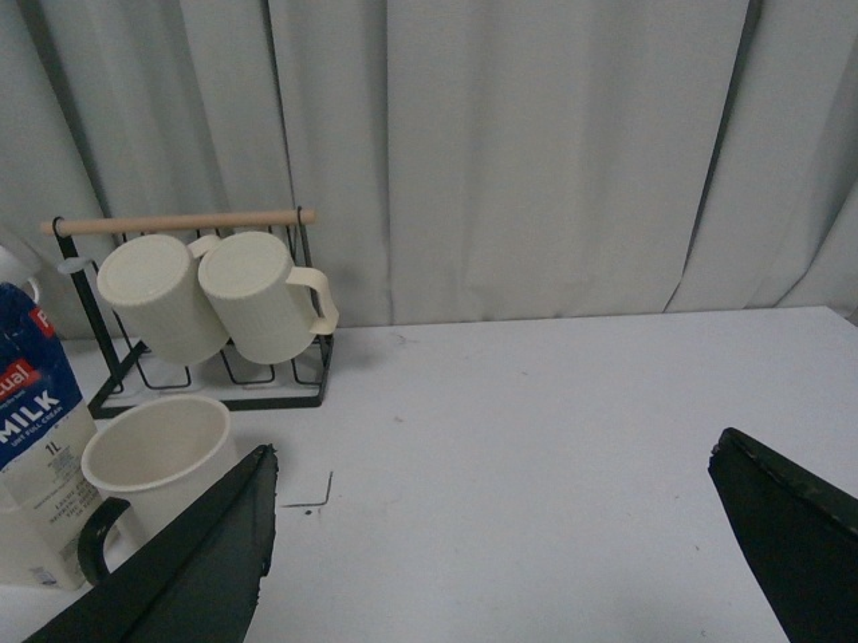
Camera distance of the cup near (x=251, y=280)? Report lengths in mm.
422 mm
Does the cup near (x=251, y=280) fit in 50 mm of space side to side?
Nope
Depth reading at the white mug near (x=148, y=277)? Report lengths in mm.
421 mm
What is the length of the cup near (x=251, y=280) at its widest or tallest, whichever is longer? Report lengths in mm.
117 mm
